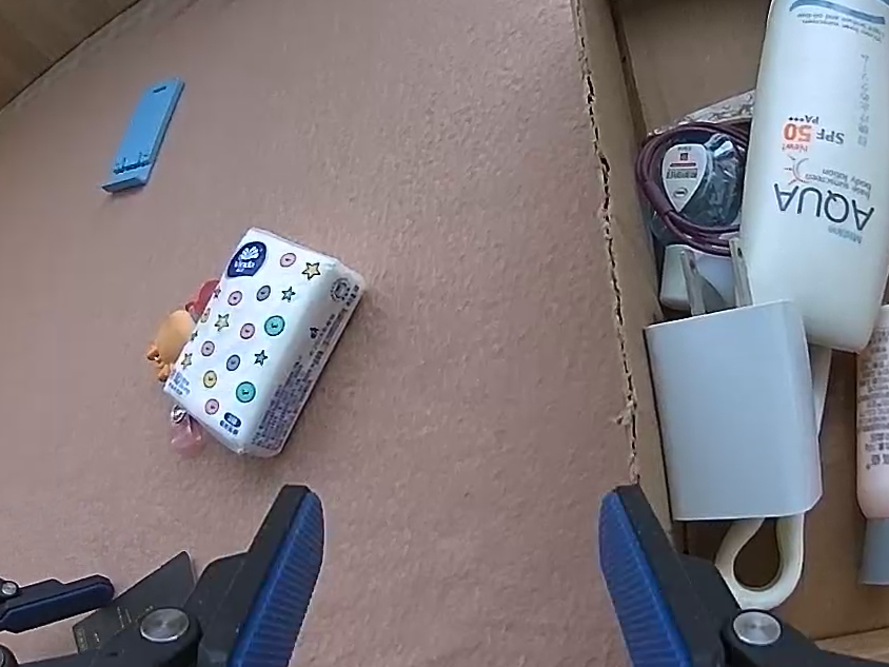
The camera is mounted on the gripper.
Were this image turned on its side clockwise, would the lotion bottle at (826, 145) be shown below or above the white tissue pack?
below
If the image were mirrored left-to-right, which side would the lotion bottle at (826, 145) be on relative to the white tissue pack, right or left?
left
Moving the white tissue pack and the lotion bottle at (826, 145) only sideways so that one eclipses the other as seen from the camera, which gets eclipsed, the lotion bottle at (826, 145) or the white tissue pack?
the white tissue pack
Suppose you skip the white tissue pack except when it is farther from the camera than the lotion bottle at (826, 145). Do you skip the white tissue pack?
no
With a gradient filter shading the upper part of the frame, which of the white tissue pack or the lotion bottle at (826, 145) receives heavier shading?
the lotion bottle
